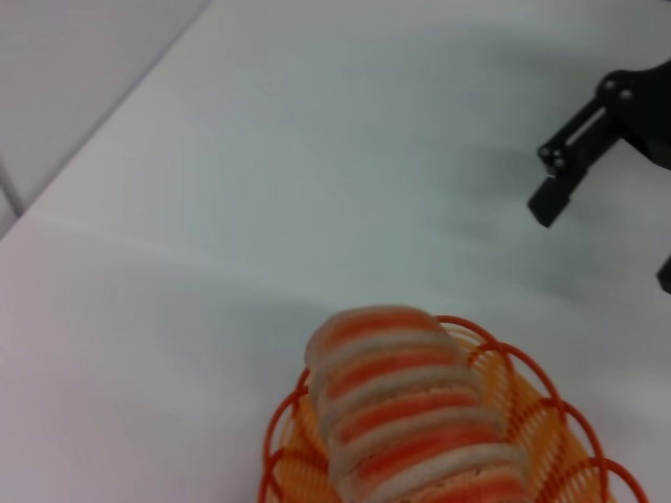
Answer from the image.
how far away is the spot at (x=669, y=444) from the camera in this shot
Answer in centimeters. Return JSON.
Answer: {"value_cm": 28.9}
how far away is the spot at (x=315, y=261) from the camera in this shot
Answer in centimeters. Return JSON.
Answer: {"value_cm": 36.9}
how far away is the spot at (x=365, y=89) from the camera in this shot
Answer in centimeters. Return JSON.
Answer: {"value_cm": 48.5}
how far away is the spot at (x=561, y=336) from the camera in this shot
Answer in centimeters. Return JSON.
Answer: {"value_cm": 33.0}
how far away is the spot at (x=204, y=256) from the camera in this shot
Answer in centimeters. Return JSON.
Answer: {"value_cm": 37.4}
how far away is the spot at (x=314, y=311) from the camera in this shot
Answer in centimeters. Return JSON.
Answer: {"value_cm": 34.5}
